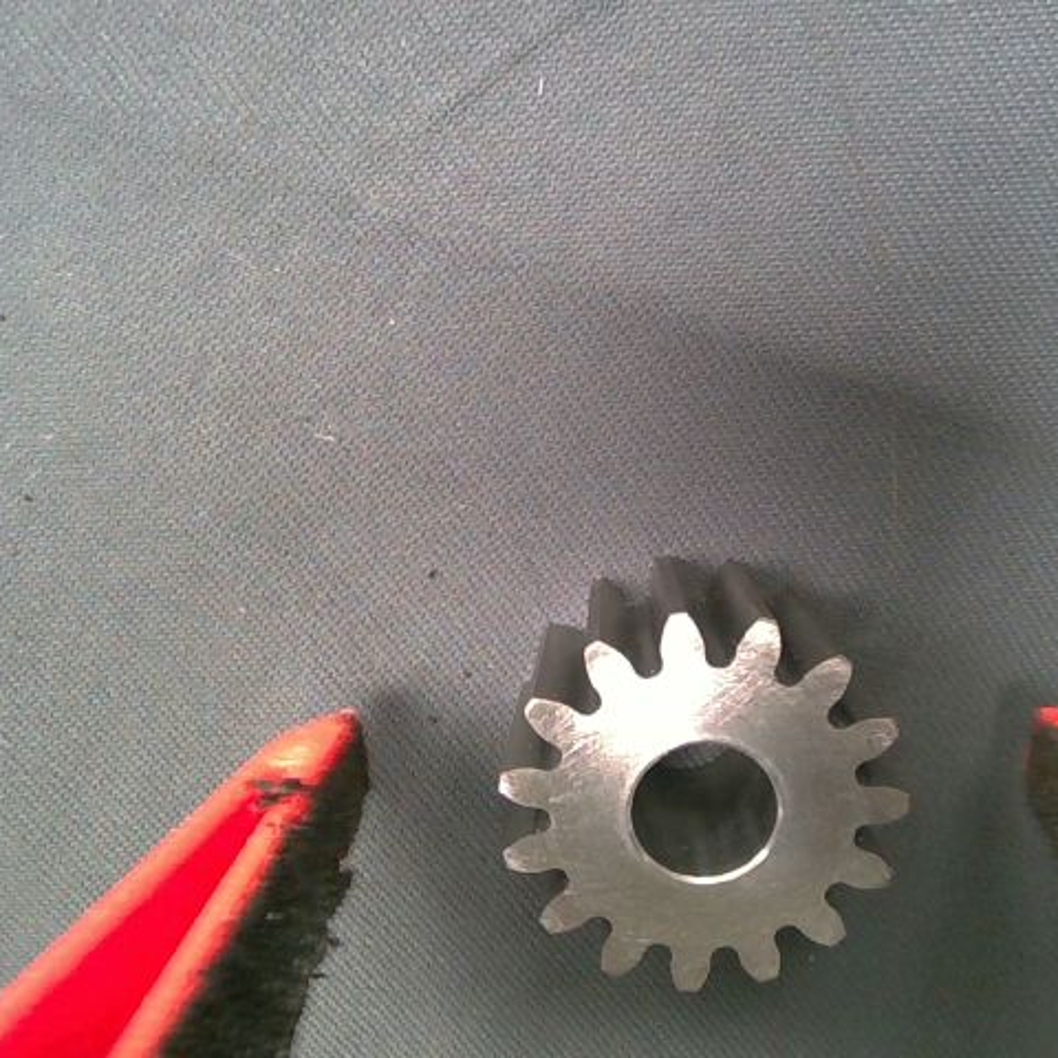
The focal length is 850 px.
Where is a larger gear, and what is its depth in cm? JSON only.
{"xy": [702, 799], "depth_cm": 9.4}
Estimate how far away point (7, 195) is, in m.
0.097
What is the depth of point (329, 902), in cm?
8.3
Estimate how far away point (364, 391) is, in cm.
10.2
